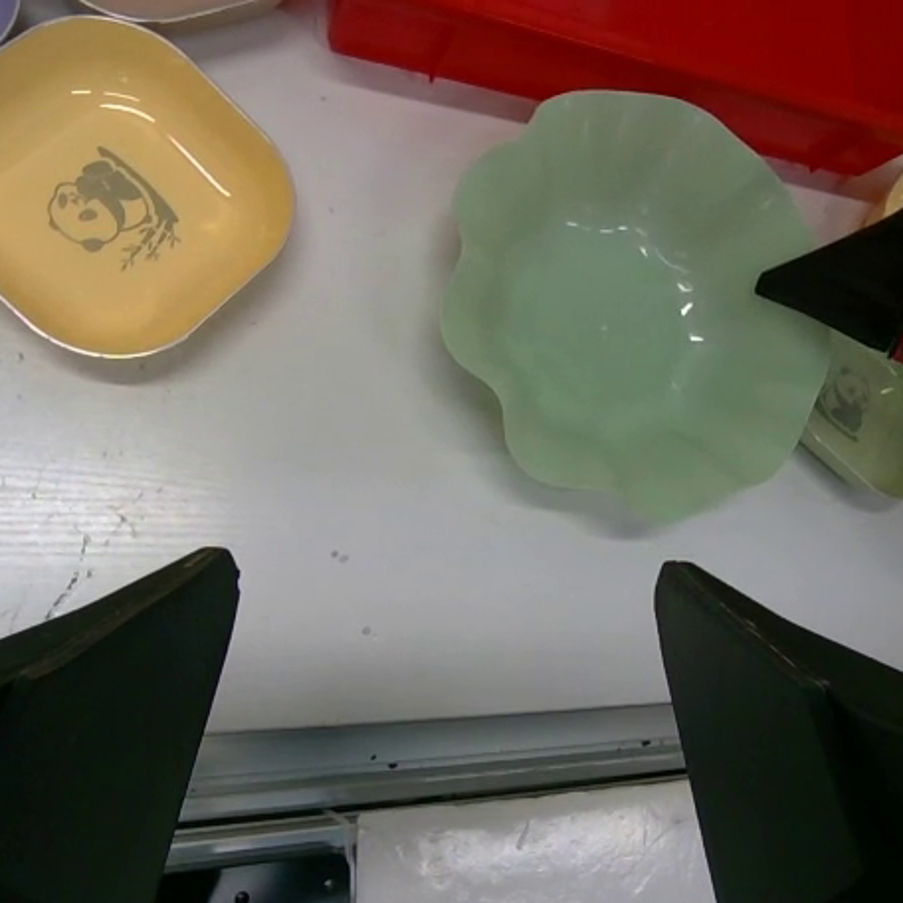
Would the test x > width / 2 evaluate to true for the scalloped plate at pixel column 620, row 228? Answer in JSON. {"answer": "yes"}
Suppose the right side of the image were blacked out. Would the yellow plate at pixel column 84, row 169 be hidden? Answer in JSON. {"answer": "no"}
